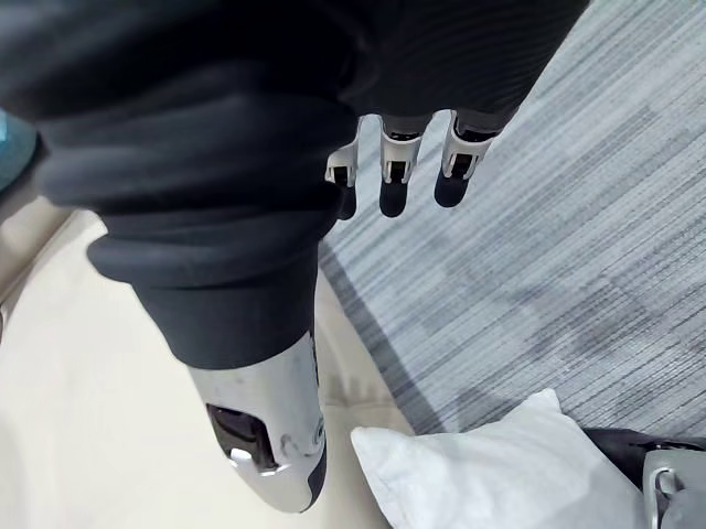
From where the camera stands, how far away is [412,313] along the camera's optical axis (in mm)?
638

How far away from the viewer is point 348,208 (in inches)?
6.51

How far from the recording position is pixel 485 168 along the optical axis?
26.06 inches

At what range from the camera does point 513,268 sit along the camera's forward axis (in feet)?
1.879

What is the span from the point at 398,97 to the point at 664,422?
1.898 ft

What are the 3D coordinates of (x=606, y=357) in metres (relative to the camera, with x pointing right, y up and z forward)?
(0.372, -0.115, 0.472)

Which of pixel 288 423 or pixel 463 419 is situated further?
pixel 463 419

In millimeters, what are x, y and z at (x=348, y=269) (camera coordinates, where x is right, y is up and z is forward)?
(8, 17, 749)

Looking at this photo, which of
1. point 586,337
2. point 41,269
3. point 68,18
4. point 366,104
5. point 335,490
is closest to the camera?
point 68,18

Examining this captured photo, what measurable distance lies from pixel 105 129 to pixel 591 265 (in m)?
0.633

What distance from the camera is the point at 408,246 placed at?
2.270 feet

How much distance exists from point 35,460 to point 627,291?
2.709 feet

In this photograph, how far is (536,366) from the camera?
51.0 centimetres

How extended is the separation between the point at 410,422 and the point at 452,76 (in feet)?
1.936

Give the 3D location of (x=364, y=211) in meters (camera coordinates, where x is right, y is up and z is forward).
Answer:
(0.047, 0.156, 0.783)

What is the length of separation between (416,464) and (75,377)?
1.401ft

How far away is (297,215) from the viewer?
53mm

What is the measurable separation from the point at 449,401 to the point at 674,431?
0.923 feet

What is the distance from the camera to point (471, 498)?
273 mm

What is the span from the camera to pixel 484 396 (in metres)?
0.530

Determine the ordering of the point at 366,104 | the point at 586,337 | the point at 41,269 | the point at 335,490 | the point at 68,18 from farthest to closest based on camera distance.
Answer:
the point at 41,269 > the point at 586,337 > the point at 335,490 > the point at 366,104 > the point at 68,18

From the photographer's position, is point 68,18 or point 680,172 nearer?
point 68,18
